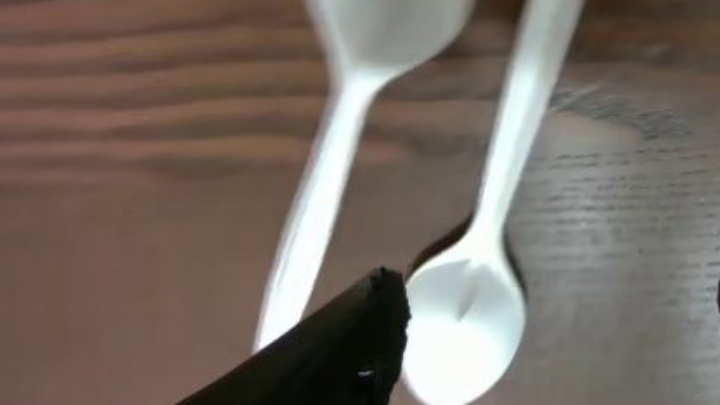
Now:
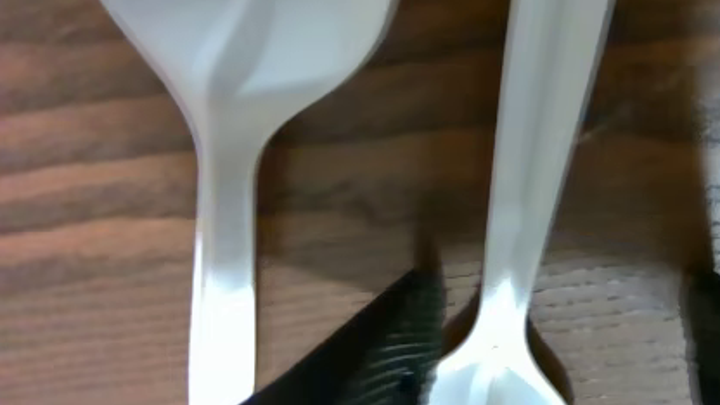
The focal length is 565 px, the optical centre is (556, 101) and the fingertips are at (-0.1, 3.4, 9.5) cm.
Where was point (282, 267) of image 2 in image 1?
[360, 176]
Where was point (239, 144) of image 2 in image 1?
[359, 91]
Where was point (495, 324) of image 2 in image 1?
[482, 232]
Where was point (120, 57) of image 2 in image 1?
[304, 37]
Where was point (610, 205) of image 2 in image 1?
[557, 157]
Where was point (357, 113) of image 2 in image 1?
[418, 85]
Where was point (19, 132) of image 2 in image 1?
[231, 73]
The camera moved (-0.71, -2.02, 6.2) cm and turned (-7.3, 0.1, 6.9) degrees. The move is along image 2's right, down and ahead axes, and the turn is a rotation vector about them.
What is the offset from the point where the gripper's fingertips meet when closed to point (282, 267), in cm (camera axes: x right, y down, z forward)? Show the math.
Same point in image 1: (360, 176)
Lens distortion: small
Corrected for the turn = (360, 176) rotated by (7.3, -0.1, -6.9) degrees = (367, 127)
Disparity in y = 127 - 267 = -140 px
Pixels from centre = 127 - 101 = 26 px
Depth = (focal length * move down - pixels from centre * move ahead) / disparity = (565 * (-2.02) - 26 * 6.2) / (-140) = (-1141.3 - 161.2) / (-140) = -1302.5 / (-140) = 9.3 cm
Right of the camera = (x - centre x) * depth / focal length = (282 - 556) * 9.3 / 565 = -4.5 cm
Down from the camera = (y - centre y) * depth / focal length = (267 - 101) * 9.3 / 565 = 2.7 cm
Offset = (right, down, depth) - fingertips = (-4.5, 2.7, 9.3) - (-0.1, 3.4, 9.5) = (-4.4, -0.7, -0.2) cm
Is that point where the fingertips would close? maybe
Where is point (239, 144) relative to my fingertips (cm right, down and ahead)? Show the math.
Same point in image 1: (359, 91)
Lens distortion: small
Corrected for the turn = (359, 91) rotated by (7.3, -0.1, -6.9) degrees = (352, 43)
Disparity in x = 352 - 239 = 113 px
Pixels from centre = 352 - 556 = -204 px
Depth = (focal length * move right - pixels from centre * move ahead) / disparity = (565 * (-0.71) - (-204) * 6.2) / 113 = (-401.15 - (-1264.8)) / 113 = 863.65 / 113 = 7.6 cm
Right of the camera = (x - centre x) * depth / focal length = (239 - 556) * 7.6 / 565 = -4.3 cm
Down from the camera = (y - centre y) * depth / focal length = (144 - 101) * 7.6 / 565 = 0.6 cm
Offset = (right, down, depth) - fingertips = (-4.3, 0.6, 7.6) - (-0.1, 3.4, 9.5) = (-4.2, -2.8, -1.9) cm
Is that point where the fingertips would close? no
